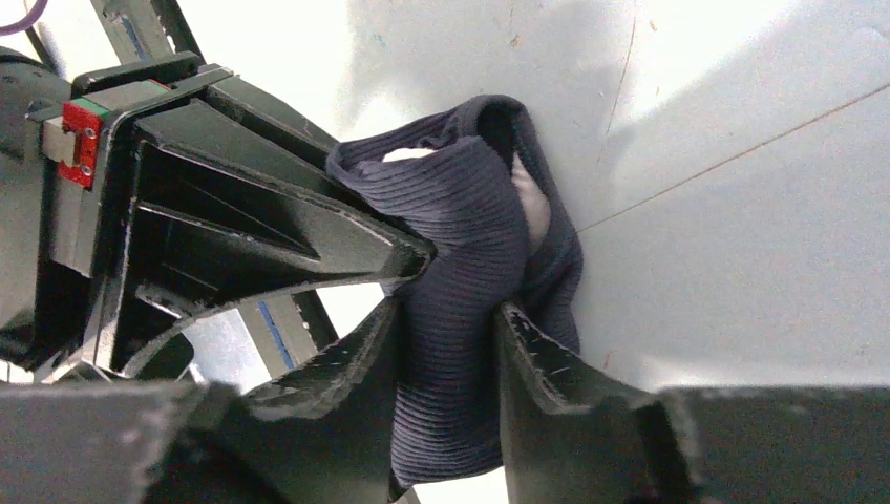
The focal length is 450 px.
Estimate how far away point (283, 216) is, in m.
0.131
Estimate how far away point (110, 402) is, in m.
0.034
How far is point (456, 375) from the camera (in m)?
0.131
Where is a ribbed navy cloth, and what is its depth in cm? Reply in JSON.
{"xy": [446, 189], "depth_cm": 11.8}
